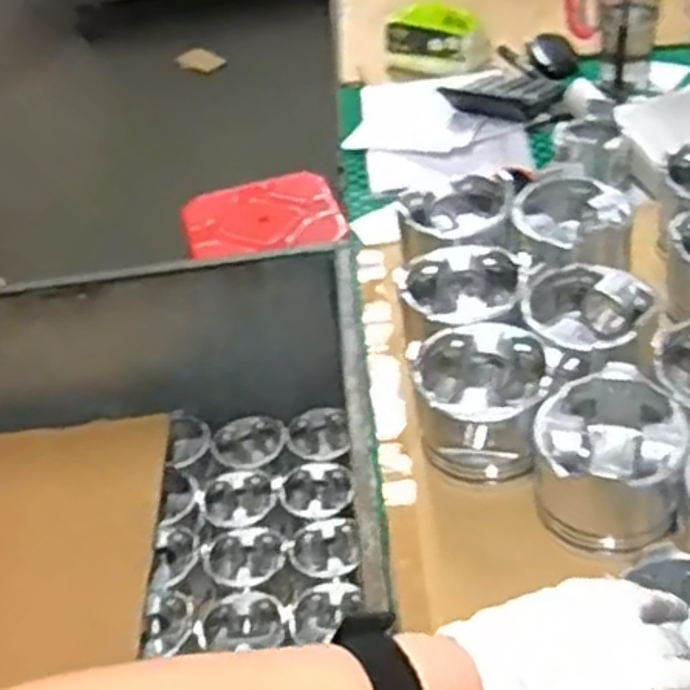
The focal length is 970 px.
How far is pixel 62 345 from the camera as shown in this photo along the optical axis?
1.459 m

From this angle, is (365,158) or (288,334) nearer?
(365,158)

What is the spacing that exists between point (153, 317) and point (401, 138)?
0.441m

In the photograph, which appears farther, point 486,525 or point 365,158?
point 365,158

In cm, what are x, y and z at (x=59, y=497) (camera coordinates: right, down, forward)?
(-38.0, 20.6, 133.7)

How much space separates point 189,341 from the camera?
144.7 cm

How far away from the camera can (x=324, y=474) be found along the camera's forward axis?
139.5 cm

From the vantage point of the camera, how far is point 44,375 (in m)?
1.471

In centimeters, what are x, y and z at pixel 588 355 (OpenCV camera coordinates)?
(17.6, 0.7, 69.3)

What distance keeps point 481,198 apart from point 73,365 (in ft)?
2.529

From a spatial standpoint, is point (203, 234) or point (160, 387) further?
point (203, 234)

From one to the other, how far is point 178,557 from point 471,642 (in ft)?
3.038

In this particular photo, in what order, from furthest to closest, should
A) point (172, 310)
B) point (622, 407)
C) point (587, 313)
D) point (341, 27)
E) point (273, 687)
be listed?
point (341, 27)
point (172, 310)
point (587, 313)
point (622, 407)
point (273, 687)

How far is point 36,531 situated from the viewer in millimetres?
1296

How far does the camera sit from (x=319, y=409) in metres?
1.486

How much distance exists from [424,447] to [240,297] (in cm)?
74.2

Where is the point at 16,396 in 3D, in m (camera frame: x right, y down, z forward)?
(-0.481, 0.079, 1.486)

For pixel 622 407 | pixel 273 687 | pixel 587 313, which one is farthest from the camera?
pixel 587 313

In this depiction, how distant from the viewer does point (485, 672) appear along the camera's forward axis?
417 millimetres

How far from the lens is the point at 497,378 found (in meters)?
0.751

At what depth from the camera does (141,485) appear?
53.14 inches

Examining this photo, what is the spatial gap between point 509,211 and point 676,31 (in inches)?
28.87

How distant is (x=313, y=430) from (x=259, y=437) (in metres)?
0.081
